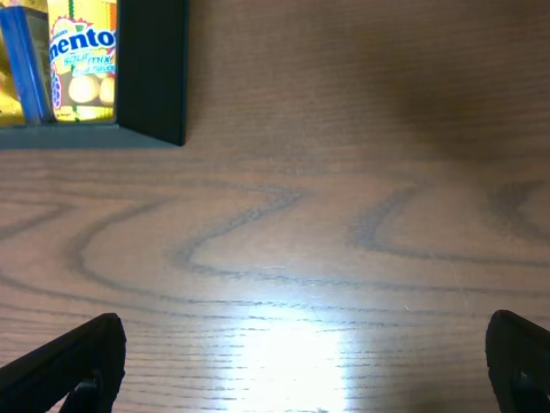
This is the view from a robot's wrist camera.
My fingers reach the blue Oreo pack @ (23, 22) once I move 17.4 cm to the left, 7.9 cm up and 18.5 cm forward.
